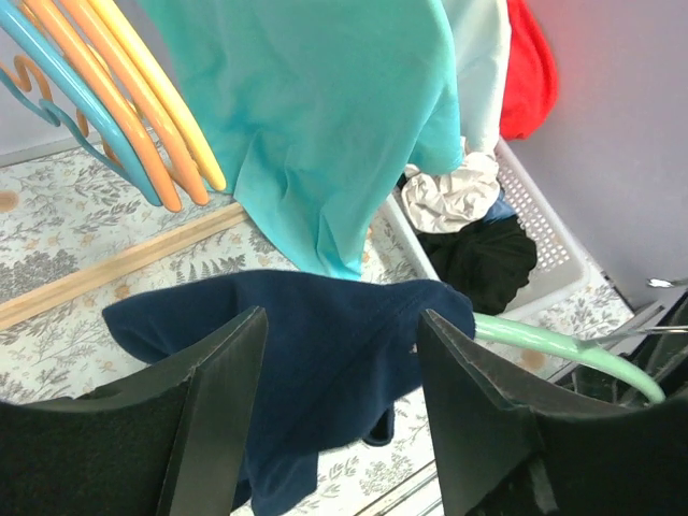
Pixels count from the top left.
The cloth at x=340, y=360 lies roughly 2 centimetres from the fingertips.
